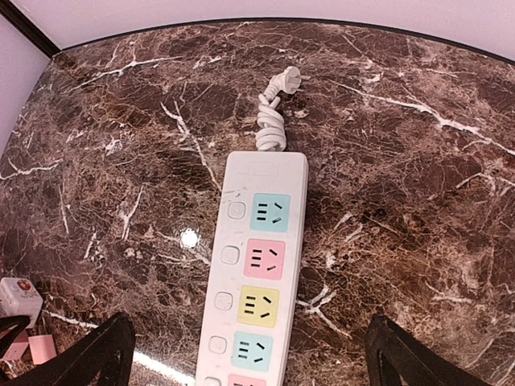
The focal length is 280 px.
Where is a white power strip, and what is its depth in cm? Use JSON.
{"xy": [251, 295], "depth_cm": 22.7}
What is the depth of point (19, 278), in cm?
31.9
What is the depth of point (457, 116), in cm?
25.7
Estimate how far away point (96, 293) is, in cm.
29.6
